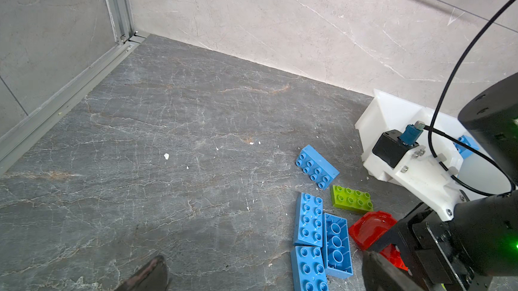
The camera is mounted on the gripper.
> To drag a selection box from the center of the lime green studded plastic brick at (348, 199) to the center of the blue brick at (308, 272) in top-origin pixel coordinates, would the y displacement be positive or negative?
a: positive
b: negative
a
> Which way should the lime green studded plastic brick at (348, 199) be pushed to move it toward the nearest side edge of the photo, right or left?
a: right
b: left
a
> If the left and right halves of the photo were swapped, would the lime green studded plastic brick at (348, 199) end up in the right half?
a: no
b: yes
a
